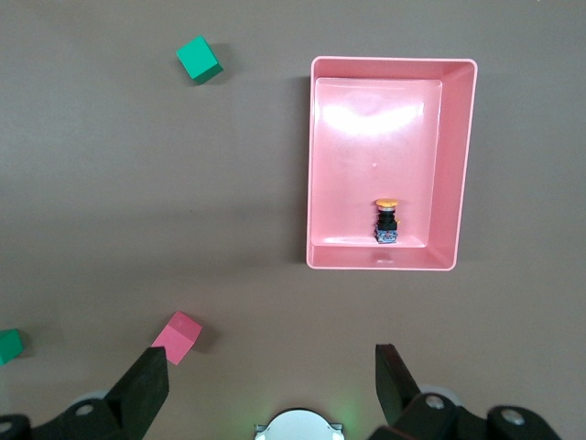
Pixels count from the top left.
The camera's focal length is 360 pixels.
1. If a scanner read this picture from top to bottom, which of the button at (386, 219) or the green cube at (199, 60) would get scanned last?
the button
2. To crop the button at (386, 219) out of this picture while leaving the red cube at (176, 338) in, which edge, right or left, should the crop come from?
right
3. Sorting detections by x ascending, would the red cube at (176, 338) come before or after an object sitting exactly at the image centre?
before
